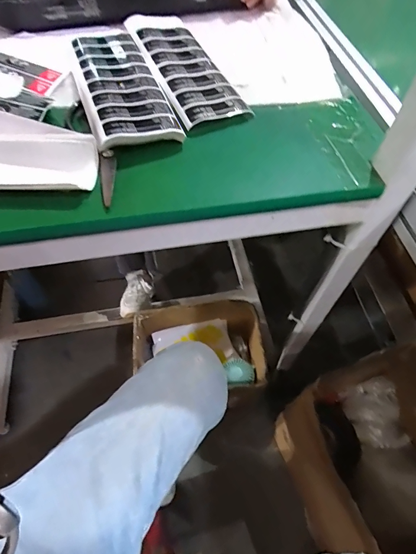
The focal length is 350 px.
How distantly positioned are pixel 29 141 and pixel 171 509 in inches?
34.30

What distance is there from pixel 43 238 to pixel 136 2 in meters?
0.415

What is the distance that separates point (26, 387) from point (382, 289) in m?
1.121

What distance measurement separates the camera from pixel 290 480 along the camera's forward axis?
36.53 inches

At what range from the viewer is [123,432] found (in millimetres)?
420

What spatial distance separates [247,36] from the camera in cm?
51.1

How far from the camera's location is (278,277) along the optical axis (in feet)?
4.112

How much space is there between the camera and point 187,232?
1.239ft

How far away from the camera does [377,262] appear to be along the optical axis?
1092 millimetres

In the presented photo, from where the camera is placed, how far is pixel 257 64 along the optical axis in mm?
484

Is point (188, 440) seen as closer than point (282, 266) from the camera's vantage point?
Yes

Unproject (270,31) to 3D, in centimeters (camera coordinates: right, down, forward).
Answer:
(9.6, -37.7, 53.2)

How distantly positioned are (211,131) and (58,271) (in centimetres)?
89.5

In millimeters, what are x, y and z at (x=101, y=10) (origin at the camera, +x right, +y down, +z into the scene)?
(-148, -370, 480)

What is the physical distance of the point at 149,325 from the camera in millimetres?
1004

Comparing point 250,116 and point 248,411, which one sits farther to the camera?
point 248,411

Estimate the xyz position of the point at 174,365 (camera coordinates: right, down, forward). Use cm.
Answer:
(-4.5, 12.0, 47.1)

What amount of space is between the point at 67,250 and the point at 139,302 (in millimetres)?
669

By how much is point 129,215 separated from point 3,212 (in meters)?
0.128

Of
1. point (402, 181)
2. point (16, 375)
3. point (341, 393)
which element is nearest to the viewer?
point (402, 181)

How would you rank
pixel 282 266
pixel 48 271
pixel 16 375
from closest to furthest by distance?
pixel 16 375 → pixel 48 271 → pixel 282 266

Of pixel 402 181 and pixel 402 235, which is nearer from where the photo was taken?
pixel 402 181

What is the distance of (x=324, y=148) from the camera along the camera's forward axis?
16.06 inches
